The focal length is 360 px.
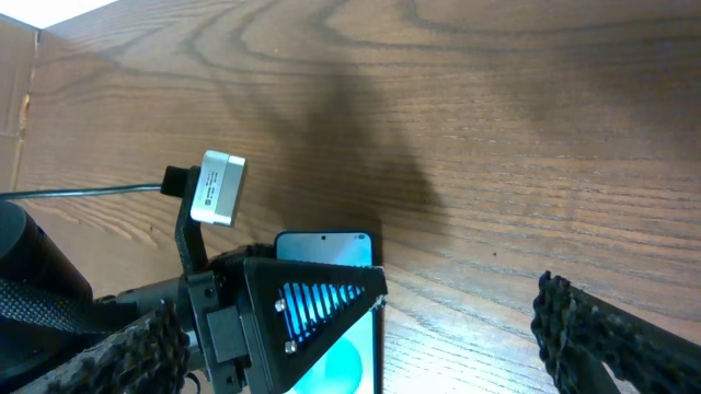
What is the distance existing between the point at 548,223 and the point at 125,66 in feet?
1.871

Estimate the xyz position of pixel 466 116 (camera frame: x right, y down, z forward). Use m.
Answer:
(0.084, -0.056, 0.250)

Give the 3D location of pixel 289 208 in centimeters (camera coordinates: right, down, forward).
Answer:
(-5.3, 1.2, 32.7)

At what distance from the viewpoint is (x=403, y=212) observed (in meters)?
0.269

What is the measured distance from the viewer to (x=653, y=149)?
0.195m

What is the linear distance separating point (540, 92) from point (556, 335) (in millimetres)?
194

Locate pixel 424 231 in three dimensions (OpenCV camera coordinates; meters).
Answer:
(0.056, 0.026, 0.259)

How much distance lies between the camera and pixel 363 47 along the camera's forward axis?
0.985 ft

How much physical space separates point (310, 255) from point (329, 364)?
0.079 meters

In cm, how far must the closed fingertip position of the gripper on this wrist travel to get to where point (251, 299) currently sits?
8.6

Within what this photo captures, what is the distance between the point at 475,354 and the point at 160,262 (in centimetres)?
36.5

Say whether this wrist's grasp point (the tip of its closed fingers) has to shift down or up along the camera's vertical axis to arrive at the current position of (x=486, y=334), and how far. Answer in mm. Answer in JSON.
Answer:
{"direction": "down", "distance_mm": 56}

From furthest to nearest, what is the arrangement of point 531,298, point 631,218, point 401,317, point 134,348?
point 401,317, point 531,298, point 631,218, point 134,348

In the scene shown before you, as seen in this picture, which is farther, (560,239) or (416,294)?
(416,294)

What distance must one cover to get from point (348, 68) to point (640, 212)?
229 mm

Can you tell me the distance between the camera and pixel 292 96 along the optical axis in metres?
0.337

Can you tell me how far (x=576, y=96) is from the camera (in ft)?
0.709

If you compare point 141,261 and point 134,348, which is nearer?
point 134,348

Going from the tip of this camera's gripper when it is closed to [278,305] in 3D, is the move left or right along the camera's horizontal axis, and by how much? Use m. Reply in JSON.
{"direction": "left", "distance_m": 0.034}

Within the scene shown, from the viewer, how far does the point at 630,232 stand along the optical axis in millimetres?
197

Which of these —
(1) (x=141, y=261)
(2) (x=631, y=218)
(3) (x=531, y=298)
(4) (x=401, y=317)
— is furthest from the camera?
(1) (x=141, y=261)

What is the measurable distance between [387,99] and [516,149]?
10.6 cm

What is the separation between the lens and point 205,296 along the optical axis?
0.177m

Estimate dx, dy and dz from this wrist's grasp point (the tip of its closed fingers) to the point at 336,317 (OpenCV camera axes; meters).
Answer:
(-0.005, 0.031, 0.095)

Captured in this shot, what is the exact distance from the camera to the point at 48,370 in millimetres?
170

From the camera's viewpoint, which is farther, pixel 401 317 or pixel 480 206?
pixel 401 317

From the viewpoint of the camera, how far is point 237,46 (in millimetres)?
385
